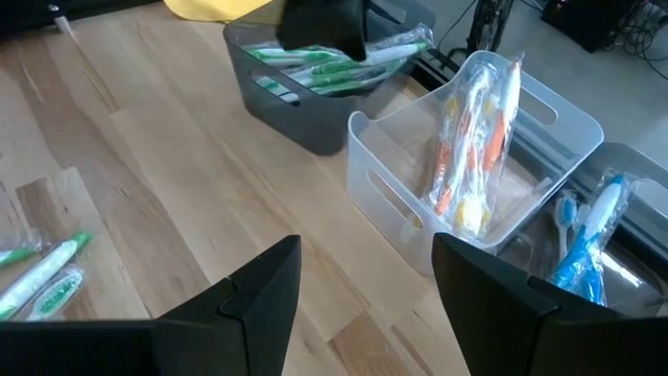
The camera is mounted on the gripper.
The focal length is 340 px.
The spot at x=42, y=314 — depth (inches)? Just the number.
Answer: 8.5
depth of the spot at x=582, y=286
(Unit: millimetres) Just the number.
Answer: 251
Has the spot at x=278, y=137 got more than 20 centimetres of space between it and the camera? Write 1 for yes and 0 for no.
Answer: 1
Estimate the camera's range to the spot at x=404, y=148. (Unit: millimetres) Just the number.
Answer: 349
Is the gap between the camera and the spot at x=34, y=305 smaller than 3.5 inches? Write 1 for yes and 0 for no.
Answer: 0
